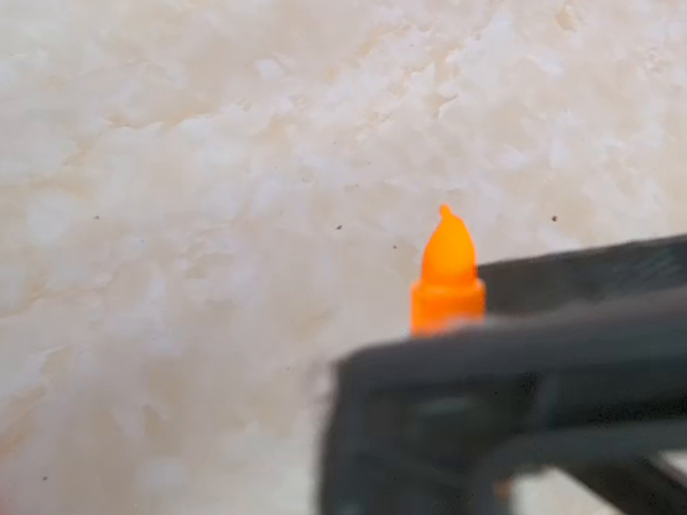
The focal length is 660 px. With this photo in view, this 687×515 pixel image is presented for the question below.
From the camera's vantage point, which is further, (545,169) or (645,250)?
(545,169)

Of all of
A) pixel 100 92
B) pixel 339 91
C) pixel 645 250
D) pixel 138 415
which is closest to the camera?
pixel 645 250

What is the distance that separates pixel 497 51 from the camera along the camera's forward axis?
43.0 centimetres

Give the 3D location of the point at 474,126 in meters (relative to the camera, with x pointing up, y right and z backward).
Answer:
(0.074, 0.082, -0.392)

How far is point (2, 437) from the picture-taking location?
0.884 ft

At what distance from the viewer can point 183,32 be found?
1.284 ft

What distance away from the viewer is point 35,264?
0.31 meters

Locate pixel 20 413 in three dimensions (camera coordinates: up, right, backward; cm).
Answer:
(-5.7, -12.2, -27.5)

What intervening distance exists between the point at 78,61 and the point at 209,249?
0.13 m

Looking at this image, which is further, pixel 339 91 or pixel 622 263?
pixel 339 91

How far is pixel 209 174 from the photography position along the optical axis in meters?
0.34

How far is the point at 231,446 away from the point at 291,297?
7.0cm

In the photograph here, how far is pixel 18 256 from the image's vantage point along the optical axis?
308 millimetres

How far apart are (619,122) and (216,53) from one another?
0.26 meters

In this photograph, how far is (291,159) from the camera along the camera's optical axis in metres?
0.36

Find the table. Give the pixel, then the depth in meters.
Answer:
[134,92], 0.364 meters

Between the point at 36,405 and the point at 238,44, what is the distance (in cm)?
21.4

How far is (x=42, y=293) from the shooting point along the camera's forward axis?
0.30 metres
